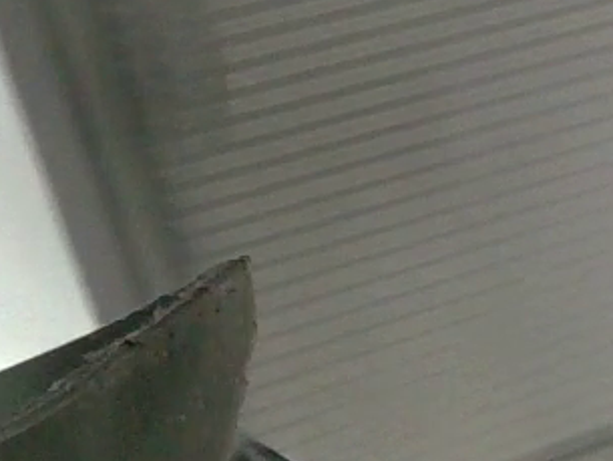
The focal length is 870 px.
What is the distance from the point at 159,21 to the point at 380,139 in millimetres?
47

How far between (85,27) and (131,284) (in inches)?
1.96

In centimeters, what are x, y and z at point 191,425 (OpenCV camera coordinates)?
(-1.4, 2.6, 12.5)

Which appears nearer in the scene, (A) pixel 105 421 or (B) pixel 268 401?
(A) pixel 105 421

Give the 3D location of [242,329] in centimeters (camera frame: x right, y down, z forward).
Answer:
(-0.9, 1.6, 14.6)

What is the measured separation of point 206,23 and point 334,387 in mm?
79

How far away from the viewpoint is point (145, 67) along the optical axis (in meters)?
0.17

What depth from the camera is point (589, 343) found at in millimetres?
193

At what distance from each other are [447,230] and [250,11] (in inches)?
2.35

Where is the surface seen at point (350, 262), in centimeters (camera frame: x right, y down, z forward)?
(1.0, 0.7, 18.3)

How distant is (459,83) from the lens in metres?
0.17

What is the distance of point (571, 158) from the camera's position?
18.1 centimetres

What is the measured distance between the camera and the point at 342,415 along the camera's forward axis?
0.19 m

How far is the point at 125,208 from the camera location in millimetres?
178

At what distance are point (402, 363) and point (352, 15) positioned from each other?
0.07 meters

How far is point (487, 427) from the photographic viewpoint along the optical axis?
0.20m

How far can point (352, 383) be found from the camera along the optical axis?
0.626ft

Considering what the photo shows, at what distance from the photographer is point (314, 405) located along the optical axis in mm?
191

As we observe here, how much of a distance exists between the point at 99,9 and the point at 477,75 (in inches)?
2.85

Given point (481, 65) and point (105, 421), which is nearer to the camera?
point (105, 421)

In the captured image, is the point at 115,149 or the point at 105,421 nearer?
the point at 105,421
